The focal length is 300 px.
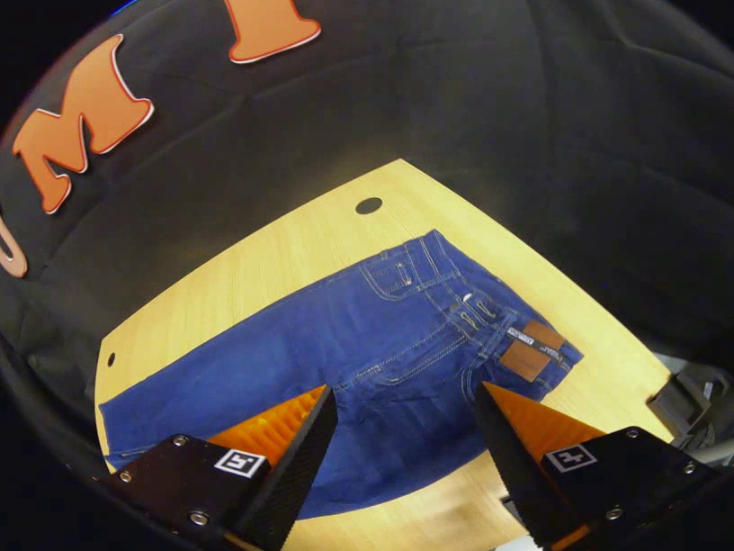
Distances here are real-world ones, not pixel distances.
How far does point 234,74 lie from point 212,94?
56mm

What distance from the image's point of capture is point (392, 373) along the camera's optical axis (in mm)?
284

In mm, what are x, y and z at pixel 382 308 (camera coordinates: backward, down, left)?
(-349, 45, -19)

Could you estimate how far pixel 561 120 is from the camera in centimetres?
45.0

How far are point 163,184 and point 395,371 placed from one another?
1.844ft

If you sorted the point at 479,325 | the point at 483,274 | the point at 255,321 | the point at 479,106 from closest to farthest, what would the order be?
1. the point at 479,325
2. the point at 483,274
3. the point at 255,321
4. the point at 479,106

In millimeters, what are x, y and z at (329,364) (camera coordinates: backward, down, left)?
(-318, 115, 44)

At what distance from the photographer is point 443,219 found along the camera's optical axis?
1.490ft

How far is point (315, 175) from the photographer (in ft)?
1.958

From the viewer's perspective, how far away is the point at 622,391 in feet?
0.623

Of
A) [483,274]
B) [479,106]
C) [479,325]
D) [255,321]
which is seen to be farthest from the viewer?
[479,106]

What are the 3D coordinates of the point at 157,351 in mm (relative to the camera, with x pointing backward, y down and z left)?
(-468, 180, 439)

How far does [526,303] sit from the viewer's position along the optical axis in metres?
0.279

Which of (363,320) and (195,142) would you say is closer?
(363,320)

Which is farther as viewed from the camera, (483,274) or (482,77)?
(482,77)

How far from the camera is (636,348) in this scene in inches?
8.25

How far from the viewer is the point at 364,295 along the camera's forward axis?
374mm

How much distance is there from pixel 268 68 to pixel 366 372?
1.859 feet

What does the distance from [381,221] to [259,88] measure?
37.1cm

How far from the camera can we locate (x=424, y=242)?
40.4cm

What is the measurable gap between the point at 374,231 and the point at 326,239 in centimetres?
9.1

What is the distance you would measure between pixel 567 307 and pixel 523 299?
5.7cm

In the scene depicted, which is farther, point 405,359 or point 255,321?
point 255,321
